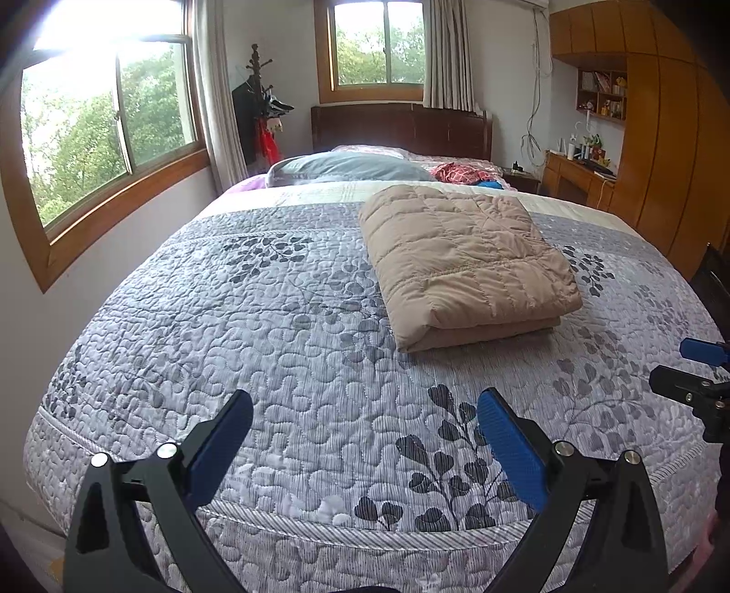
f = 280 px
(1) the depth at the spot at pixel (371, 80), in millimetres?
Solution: about 2121 mm
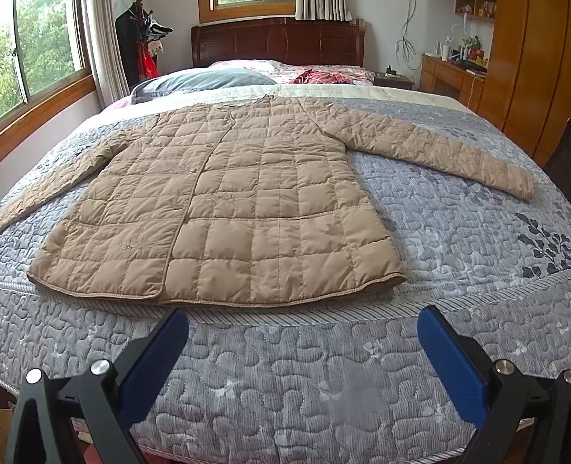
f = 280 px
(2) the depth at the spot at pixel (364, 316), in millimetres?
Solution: about 258 mm
